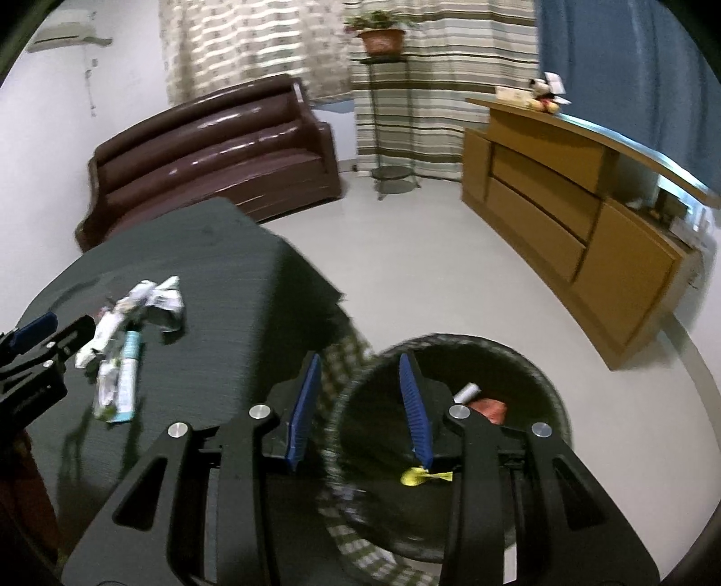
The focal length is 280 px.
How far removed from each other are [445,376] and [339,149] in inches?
84.22

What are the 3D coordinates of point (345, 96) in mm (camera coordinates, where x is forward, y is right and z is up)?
(1706, -124, 1475)

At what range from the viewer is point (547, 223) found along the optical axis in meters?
0.858

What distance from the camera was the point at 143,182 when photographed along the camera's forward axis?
1.414m

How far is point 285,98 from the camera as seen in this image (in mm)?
1614

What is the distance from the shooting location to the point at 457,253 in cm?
120.4

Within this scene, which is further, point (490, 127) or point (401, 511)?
point (490, 127)

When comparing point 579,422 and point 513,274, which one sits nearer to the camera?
point 579,422

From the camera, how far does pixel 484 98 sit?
1253 millimetres

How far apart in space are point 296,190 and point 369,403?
5.144 feet

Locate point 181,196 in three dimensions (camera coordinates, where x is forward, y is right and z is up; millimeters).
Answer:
(1395, -1128, 604)

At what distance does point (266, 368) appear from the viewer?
0.190 metres

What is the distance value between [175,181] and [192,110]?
1.800 feet

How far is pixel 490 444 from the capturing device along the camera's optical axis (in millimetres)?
62

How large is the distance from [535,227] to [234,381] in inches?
45.53

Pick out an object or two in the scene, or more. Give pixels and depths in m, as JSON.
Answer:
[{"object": "checked cloth", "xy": [347, 361], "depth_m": 0.395}, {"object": "black-lined trash bin", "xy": [518, 383], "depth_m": 0.258}]

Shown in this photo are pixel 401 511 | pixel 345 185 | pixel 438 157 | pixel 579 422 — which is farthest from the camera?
pixel 345 185

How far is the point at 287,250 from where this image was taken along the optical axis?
28.5 centimetres
